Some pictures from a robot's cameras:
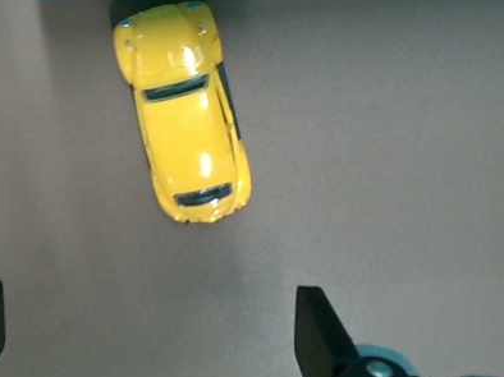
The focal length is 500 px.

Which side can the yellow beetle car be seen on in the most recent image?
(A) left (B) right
A

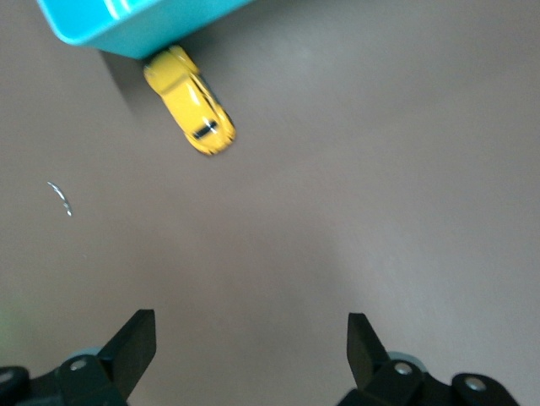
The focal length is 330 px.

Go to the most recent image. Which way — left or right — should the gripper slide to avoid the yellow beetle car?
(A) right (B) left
A

